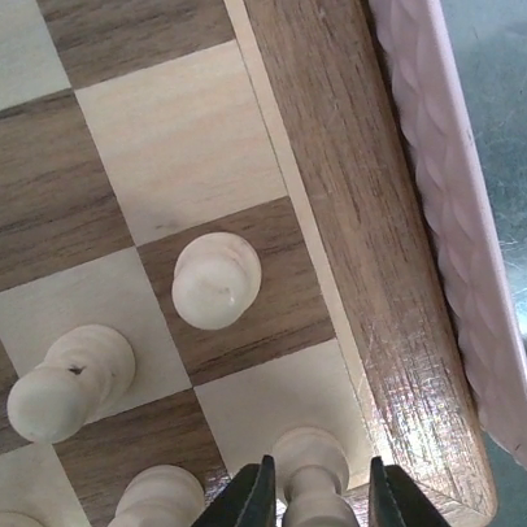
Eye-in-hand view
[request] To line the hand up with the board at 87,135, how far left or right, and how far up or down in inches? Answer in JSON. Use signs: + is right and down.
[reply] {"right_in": -1.7, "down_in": -2.4}
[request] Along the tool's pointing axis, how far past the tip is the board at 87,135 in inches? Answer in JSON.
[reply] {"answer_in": 0.9}
